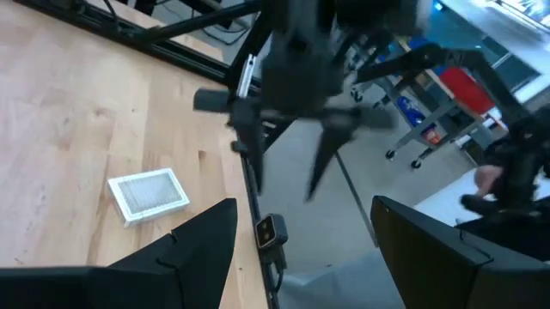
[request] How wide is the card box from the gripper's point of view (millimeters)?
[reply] Approximately 87 mm
